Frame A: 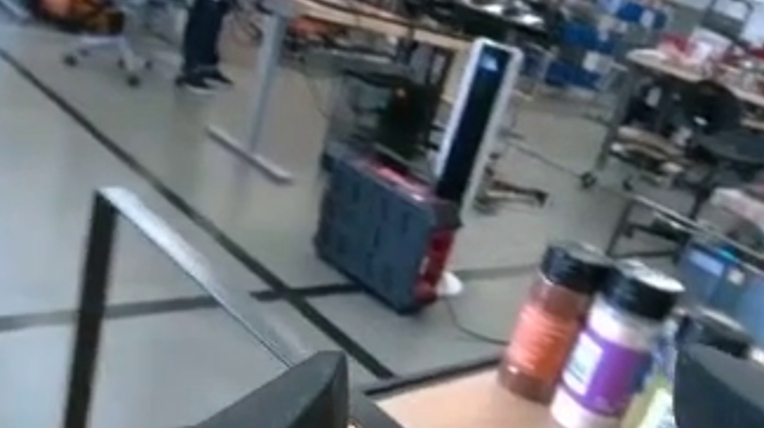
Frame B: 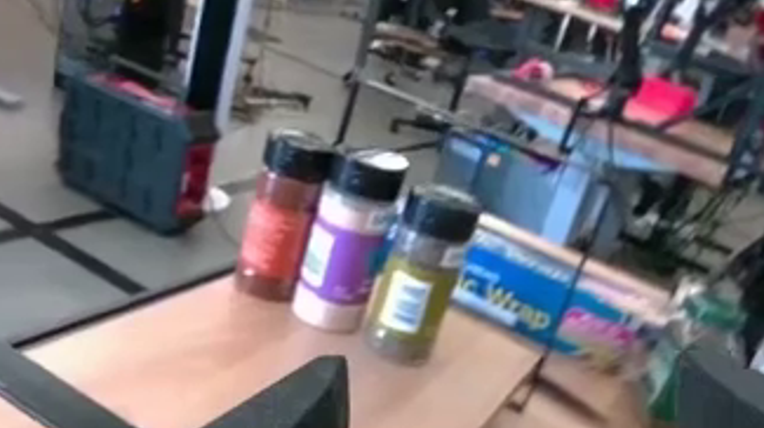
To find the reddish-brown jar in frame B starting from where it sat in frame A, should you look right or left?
left
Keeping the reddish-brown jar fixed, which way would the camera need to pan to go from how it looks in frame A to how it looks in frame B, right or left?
right
